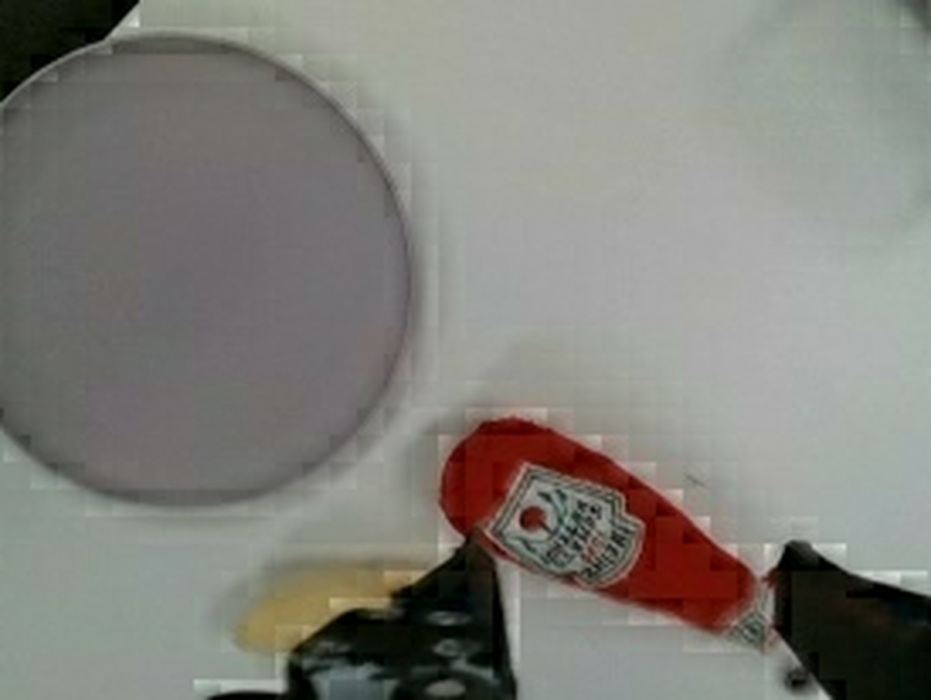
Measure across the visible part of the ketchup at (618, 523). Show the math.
Real span ~ 6.2 cm
Edge pixels: (586, 588), (641, 479)
Apparent span = sqrt((641 - 586)**2 + (588 - 479)**2) = 122 px
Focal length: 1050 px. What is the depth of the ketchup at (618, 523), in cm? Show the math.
Depth = focal length * real span / apparent span = 1050 * 6.2 / 122 = 53.4 cm
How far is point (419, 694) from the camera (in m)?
0.108
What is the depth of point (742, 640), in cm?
55.1
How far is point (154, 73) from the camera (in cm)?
48.3
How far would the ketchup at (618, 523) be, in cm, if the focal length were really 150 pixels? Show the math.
Depth = focal length * real span / apparent span = 150 * 6.2 / 122 = 7.6 cm
